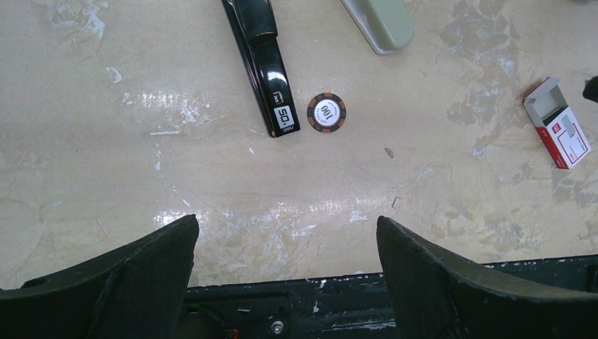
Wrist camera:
<question>What is the depth gap between the gripper fingertips and the small box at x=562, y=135, along the approach direction only?
A) 0.114 meters
B) 0.290 meters
C) 0.182 meters</question>
<answer>C</answer>
<question>Give me the fingertip distance to the orange-and-black chip.
A) 0.181 meters
B) 0.940 meters
C) 0.543 meters
D) 0.314 meters</question>
<answer>A</answer>
<question>how much distance between gripper fingers and the stapler
A) 0.287 meters
B) 0.144 meters
C) 0.572 meters</question>
<answer>B</answer>
<question>Horizontal alignment with the small box requires moving which way, left or right?
A) right
B) left</question>
<answer>A</answer>
